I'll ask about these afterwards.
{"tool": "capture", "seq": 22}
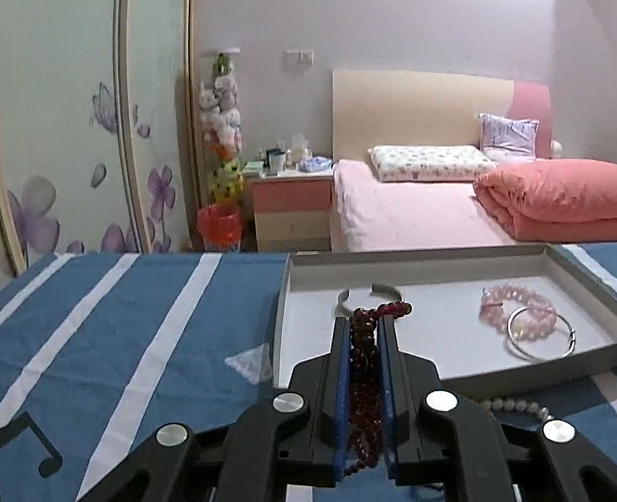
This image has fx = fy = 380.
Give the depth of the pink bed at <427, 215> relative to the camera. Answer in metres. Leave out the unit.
1.44
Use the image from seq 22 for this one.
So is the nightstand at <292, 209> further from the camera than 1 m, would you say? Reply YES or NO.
YES
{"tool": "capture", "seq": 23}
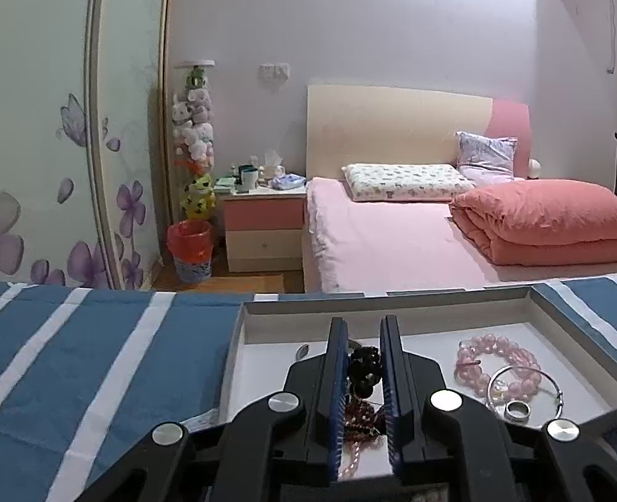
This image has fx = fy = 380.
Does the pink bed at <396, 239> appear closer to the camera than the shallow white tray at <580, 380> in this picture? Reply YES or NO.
NO
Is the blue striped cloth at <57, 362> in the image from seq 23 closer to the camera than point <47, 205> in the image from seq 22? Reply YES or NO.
YES
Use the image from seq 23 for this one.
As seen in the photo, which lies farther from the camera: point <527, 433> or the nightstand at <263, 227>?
nightstand at <263, 227>
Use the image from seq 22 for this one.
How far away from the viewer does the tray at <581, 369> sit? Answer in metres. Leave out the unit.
0.23
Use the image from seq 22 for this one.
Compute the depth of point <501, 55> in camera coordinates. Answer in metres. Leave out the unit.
1.98
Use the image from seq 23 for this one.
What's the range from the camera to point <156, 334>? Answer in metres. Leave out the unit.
0.37
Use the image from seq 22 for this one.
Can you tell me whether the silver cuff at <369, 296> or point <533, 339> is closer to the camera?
point <533, 339>
